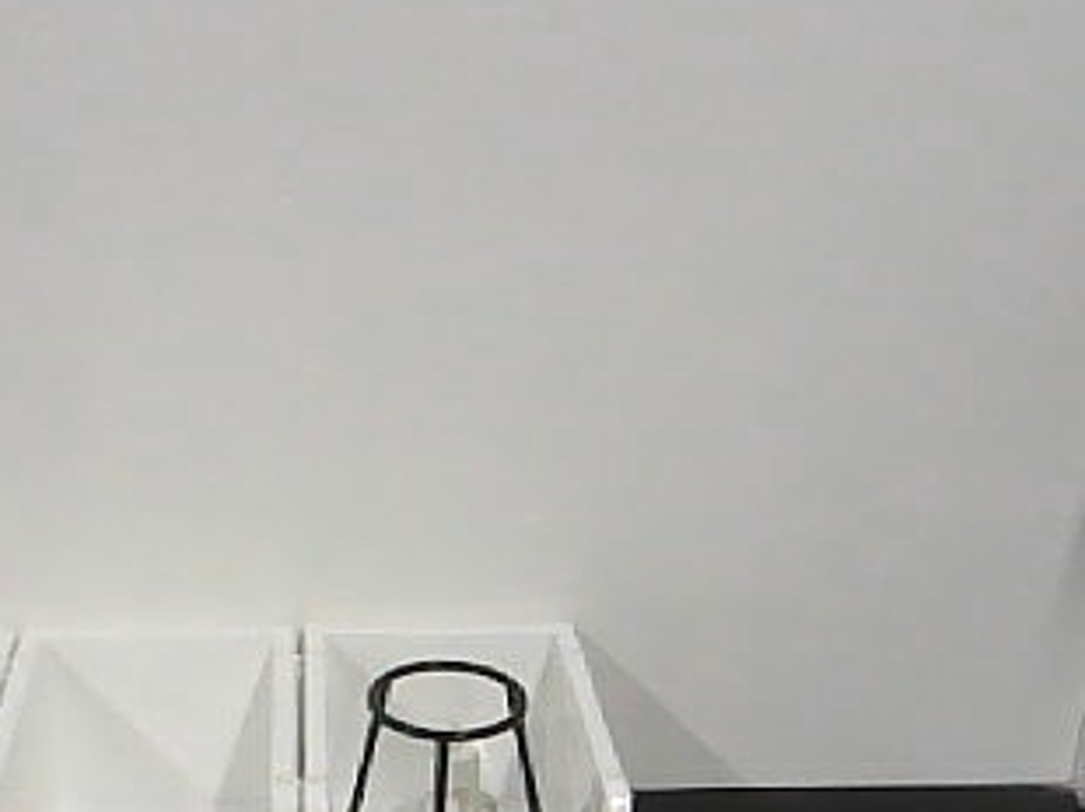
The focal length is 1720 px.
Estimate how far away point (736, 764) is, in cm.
102.2
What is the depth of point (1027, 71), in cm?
87.6
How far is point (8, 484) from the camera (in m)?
0.94
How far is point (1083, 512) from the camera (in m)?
0.98
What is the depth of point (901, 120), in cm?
88.3
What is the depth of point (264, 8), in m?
0.84
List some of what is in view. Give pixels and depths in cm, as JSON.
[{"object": "black wire tripod stand", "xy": [512, 722], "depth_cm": 98.8}]
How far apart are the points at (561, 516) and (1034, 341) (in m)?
0.27
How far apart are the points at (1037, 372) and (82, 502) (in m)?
0.53
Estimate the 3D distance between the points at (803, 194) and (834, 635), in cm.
25.1
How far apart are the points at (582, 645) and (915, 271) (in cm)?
26.7
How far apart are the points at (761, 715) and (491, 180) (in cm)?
35.0
